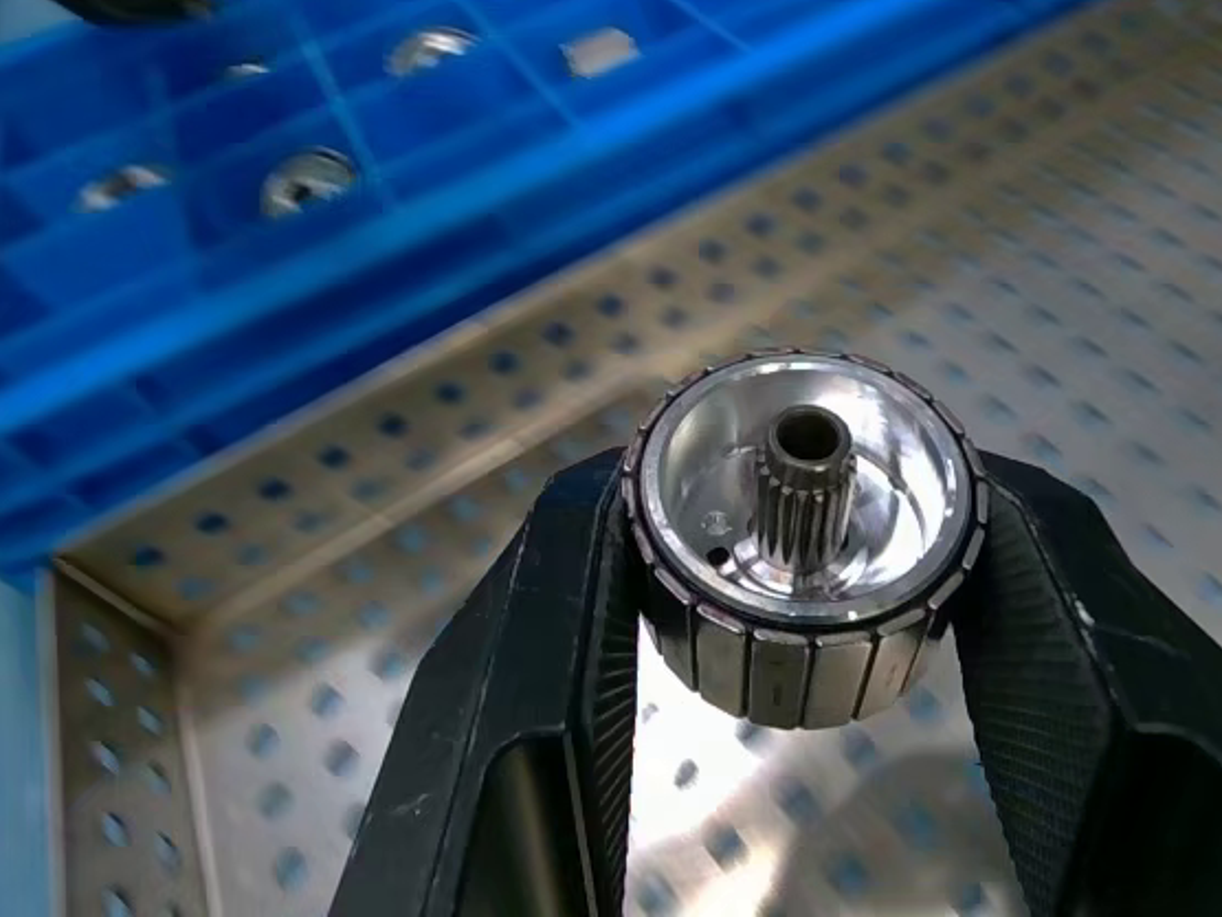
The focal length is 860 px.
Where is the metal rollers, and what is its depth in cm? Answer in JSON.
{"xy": [803, 533], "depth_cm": 8.0}
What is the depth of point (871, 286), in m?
0.24
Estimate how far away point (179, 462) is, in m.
0.20
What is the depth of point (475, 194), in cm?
19.8
